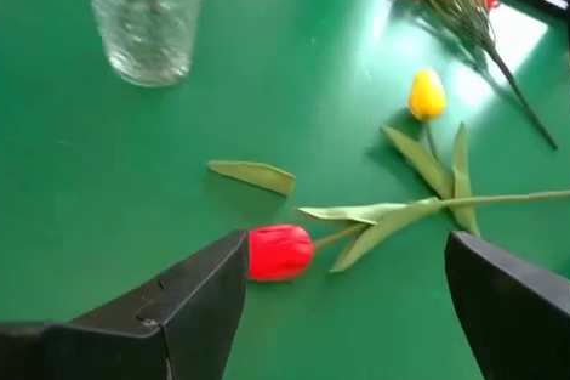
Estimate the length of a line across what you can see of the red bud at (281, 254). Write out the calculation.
Actual size ≈ 3.4 cm
Edge pixels: (280, 225), (282, 280)
Apparent size = √((282 - 280)² + (280 - 225)²) = 55 px
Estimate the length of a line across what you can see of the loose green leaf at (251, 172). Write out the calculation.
Actual size ≈ 6.0 cm
Edge pixels: (214, 160), (294, 186)
Apparent size = √((294 - 214)² + (186 - 160)²) = 84 px
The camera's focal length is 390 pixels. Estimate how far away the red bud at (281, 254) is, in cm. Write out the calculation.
Depth = focal length × actual size / apparent size = 390 × 3.4 / 55 = 24.1 cm
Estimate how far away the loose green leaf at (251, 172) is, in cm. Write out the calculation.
Depth = focal length × actual size / apparent size = 390 × 6.0 / 84 = 27.9 cm
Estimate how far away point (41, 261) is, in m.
0.219
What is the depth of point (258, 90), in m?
0.339
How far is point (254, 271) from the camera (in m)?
0.232
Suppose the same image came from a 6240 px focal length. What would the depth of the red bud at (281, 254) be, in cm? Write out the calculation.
Depth = focal length × actual size / apparent size = 6240 × 3.4 / 55 = 385.7 cm
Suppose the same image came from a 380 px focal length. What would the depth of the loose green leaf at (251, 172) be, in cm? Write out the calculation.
Depth = focal length × actual size / apparent size = 380 × 6.0 / 84 = 27.1 cm
